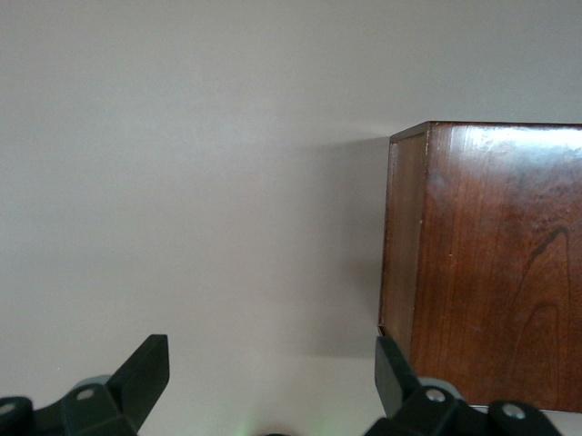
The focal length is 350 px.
> Not the pixel distance, the real one: how far is pixel 526,184 from pixel 325,183 (centimeters)?
30.5 cm
> How far into the scene is pixel 497,245, counting from the camera (centimeters)?
40.1 cm
> I need the actual distance from pixel 463,350 to pixel 468,30, not the on-screen one. [centimeters]
48.9 cm
> What's the straight distance from pixel 497,245 over to pixel 89,74 (centimeters)?
69.0 cm
> Report the depth value at pixel 526,184. [centimeters]
38.9 cm
